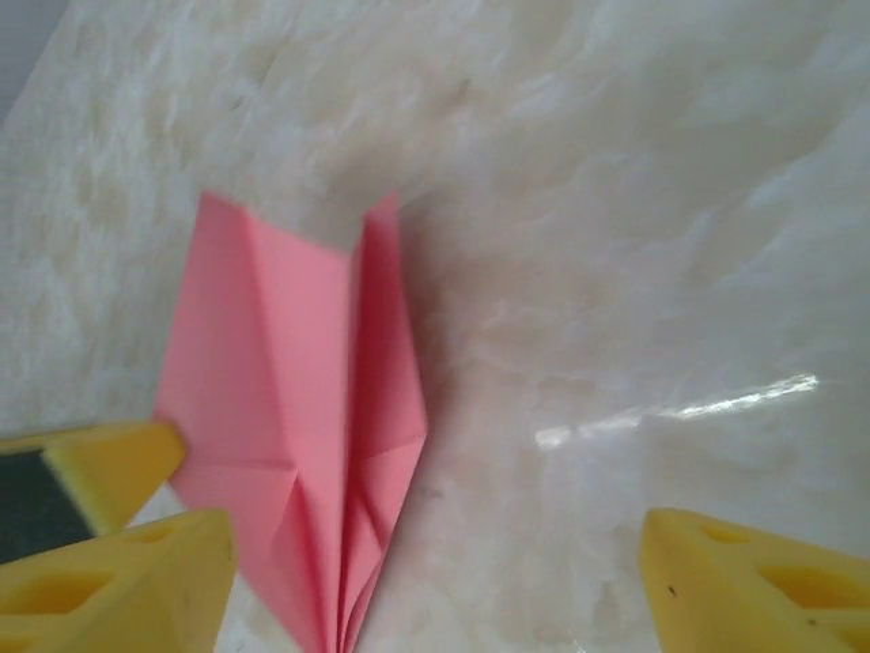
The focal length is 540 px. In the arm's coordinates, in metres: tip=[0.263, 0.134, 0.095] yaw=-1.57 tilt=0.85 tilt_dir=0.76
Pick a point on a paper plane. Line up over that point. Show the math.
Paper plane: at (292, 436)
Where the gripper would land: (612, 476)
Offset right in the picture ≈ -0.092 m
Offset up in the picture ≈ 0.011 m
Picture right, in the arm's axes = (cos(yaw), sin(yaw)) = (cos(-1.57), sin(-1.57)) = (0.001, -1.000)
Picture up, in the arm's axes = (-sin(yaw), cos(yaw)) = (1.000, 0.001)
Move = offset right · picture right + offset up · picture up = -0.092 · (0.001, -1.000) + 0.011 · (1.000, 0.001) = (0.011, 0.092) m
New position = tip + move = (0.263, 0.134) + (0.011, 0.092) = (0.274, 0.226) m
Distance to move = √(0.011² + 0.092²) = 0.093 m
Lined up to begin with (within 0.02 m)? 0.093 ≥ 0.02, so no
